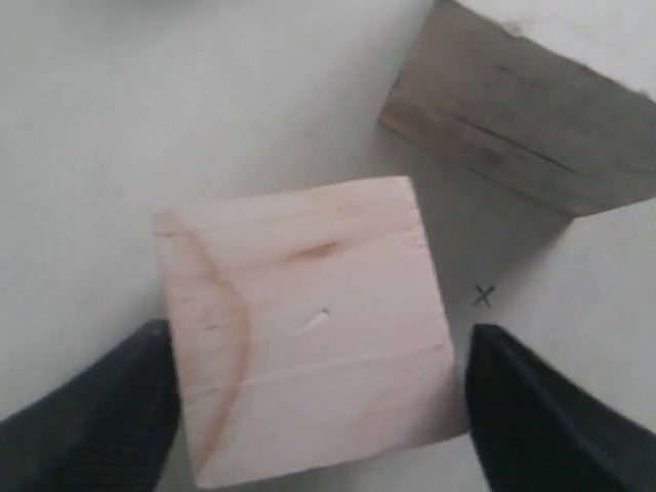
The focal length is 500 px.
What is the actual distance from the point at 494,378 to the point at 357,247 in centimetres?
3.8

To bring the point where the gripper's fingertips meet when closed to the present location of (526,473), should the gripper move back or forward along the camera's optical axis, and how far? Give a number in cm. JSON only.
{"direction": "back", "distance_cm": 3.0}

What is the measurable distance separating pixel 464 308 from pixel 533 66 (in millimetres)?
91

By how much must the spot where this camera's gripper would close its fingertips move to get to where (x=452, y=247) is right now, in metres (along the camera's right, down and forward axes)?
(0.043, -0.023, 0.061)

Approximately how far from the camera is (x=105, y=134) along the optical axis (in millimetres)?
178

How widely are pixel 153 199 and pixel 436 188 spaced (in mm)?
100

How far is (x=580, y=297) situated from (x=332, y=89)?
4.58 inches

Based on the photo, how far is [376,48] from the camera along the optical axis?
19.0 centimetres

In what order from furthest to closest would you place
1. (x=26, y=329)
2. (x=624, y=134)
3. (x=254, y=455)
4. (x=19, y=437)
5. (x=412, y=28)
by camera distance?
(x=412, y=28)
(x=26, y=329)
(x=624, y=134)
(x=254, y=455)
(x=19, y=437)

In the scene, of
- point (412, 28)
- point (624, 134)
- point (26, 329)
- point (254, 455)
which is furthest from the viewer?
point (412, 28)

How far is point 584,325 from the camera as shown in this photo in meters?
0.18

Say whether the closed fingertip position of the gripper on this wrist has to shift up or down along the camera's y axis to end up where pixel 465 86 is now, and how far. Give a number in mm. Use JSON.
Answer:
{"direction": "up", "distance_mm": 68}

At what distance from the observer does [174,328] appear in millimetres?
105

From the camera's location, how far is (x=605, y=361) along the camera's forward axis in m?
0.18

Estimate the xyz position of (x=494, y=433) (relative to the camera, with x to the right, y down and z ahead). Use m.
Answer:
(0.034, 0.042, 0.103)

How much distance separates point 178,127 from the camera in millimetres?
180

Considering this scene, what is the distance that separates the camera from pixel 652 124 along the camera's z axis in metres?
0.11

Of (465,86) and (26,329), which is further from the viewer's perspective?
(26,329)

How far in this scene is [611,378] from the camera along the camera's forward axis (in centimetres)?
17.8

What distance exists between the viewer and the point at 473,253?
0.593 feet

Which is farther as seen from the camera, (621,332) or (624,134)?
(621,332)

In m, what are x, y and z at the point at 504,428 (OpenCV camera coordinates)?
(0.034, 0.040, 0.098)

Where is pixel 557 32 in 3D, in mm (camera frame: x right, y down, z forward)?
(50, -41, 110)

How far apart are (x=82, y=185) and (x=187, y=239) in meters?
0.09

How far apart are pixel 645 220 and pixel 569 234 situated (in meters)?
0.03

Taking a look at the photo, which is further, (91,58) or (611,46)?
(91,58)

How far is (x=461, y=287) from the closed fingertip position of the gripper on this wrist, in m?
0.08
